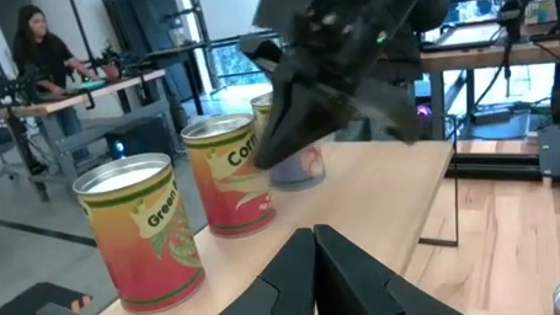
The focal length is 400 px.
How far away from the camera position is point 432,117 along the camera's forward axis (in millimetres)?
2033

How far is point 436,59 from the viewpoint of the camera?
5.951 feet

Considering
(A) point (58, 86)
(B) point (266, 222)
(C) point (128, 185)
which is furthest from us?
(A) point (58, 86)

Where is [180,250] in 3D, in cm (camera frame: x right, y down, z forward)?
(-7.1, 6.6, 28.0)

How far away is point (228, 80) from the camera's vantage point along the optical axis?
17.222 feet

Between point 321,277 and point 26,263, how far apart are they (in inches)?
116.20

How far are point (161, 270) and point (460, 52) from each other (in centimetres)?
188.1

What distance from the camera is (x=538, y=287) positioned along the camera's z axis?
0.434 meters

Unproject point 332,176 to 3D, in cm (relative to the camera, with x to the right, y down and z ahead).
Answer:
(5.8, 2.2, 44.3)

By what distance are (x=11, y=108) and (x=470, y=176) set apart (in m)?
3.328

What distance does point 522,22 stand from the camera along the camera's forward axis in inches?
69.24

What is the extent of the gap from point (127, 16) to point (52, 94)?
149.0 cm

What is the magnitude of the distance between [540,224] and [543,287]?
0.133 m

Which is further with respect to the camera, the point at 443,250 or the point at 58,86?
the point at 58,86

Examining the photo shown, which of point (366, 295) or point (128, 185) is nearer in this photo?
point (366, 295)

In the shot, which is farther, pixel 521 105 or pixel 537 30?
pixel 521 105

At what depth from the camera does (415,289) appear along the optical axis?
69 millimetres

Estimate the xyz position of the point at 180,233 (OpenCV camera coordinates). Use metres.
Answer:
(-0.071, 0.054, 0.280)

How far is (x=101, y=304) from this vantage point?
1891 millimetres

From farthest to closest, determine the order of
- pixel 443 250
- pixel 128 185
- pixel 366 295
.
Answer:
pixel 443 250
pixel 128 185
pixel 366 295

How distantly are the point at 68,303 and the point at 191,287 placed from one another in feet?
6.783

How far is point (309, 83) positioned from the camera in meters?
0.314

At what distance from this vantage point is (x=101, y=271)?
2205 millimetres
